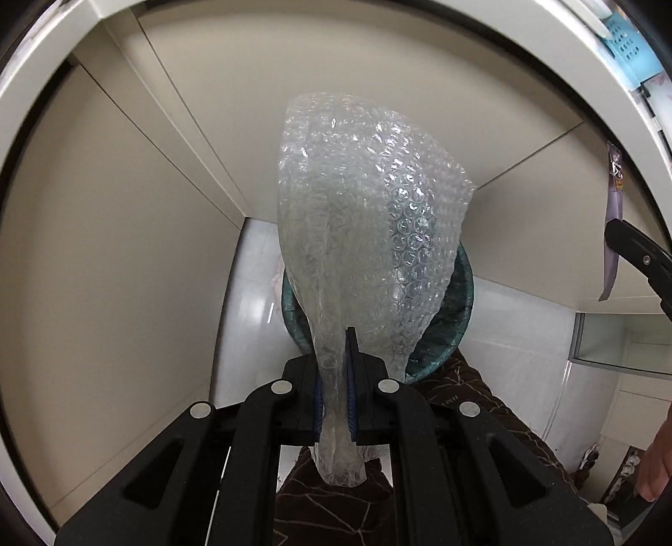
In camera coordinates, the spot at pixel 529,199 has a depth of 27.0 centimetres.
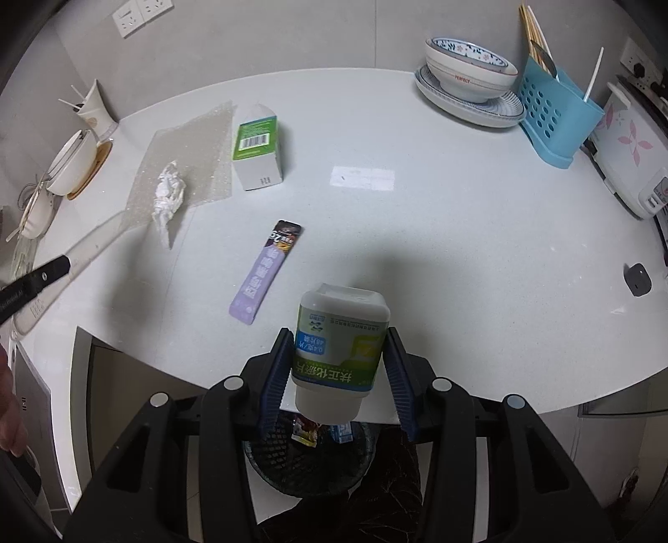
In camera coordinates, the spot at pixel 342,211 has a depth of 25.6 centimetres.
